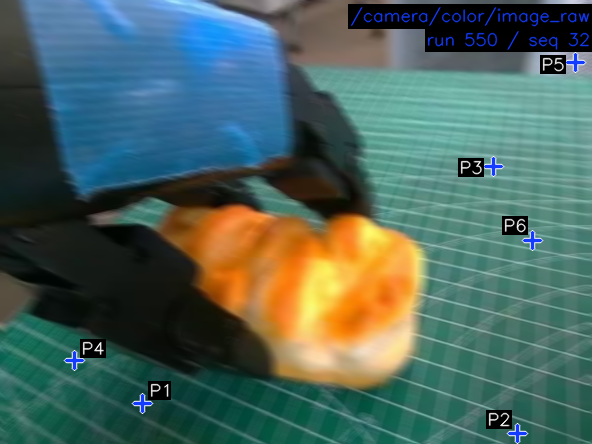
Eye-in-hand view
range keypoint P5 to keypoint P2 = 112.7 centimetres
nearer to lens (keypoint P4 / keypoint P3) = Keypoint P4
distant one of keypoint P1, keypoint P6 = Keypoint P6
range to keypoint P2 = 12.1 centimetres
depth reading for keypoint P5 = 95.2 centimetres
